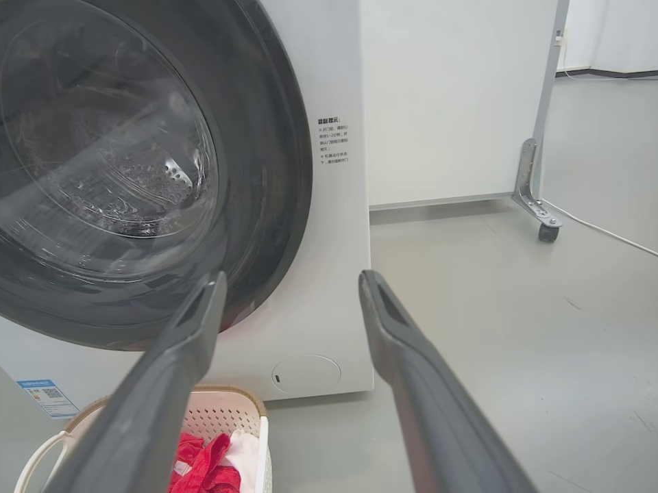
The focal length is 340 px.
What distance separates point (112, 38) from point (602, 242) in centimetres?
117.7

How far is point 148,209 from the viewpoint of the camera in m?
0.417

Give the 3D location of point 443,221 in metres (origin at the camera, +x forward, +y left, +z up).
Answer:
(1.191, -0.387, 0.084)

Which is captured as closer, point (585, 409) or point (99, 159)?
point (99, 159)

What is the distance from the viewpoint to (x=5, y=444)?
564 millimetres

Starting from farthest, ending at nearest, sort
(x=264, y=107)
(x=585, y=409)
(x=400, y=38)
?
(x=400, y=38) → (x=585, y=409) → (x=264, y=107)

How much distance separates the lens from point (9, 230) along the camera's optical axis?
1.270 ft

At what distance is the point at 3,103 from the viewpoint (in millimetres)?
342

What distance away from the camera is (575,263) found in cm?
90.3

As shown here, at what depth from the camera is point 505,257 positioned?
37.83 inches

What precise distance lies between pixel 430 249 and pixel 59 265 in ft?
2.996

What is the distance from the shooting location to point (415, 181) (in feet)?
3.509

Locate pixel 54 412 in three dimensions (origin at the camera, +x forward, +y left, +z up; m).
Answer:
(0.538, 0.492, -0.297)

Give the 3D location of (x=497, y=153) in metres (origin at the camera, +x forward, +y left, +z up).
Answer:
(1.041, -0.490, 0.270)

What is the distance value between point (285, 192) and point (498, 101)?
2.791ft

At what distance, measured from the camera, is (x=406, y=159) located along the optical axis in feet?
3.399

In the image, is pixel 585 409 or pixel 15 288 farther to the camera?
pixel 585 409

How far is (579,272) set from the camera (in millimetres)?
871

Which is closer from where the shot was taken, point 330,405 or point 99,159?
point 99,159

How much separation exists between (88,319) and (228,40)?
0.371m

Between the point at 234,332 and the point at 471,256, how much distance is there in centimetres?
74.6

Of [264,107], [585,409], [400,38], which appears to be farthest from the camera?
[400,38]

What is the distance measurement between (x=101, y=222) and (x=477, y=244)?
0.966m
